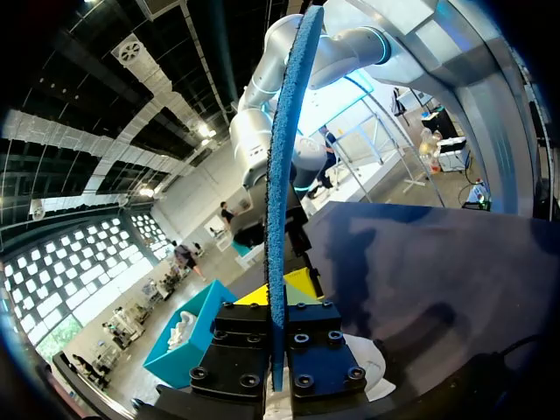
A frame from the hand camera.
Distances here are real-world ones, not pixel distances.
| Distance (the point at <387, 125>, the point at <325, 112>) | 1.95 metres. |
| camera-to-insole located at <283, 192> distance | 0.07 metres. |
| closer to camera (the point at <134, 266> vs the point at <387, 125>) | The point at <387, 125>. |
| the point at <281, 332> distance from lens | 0.07 metres. |
